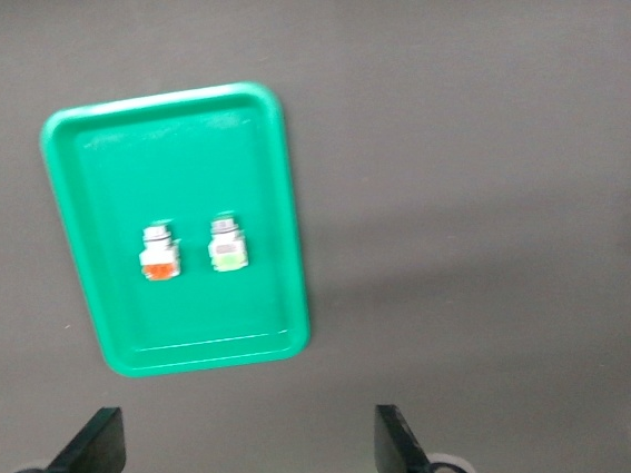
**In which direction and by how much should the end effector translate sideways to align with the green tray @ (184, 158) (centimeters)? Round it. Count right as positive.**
-10

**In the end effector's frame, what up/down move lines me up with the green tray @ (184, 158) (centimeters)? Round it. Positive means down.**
-16

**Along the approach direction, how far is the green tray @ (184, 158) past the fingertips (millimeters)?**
354

